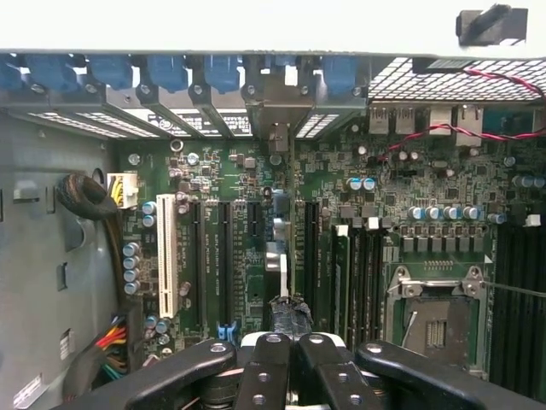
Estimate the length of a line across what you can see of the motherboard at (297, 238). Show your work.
Actual size ≈ 27.5 cm
Opposite edges: (124, 227), (496, 252)
Size in the image = sqrt((496 - 124)^2 + (252 - 227)^2) = 373 px
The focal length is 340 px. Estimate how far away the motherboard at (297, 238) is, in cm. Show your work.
Distance from the camera = focal length * actual size / size in the image = 340 * 27.5 / 373 = 25.1 cm
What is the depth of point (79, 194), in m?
0.177
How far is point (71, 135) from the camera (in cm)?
18.9
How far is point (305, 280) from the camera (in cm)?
24.6
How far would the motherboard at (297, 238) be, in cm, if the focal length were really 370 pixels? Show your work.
Distance from the camera = focal length * actual size / size in the image = 370 * 27.5 / 373 = 27.3 cm
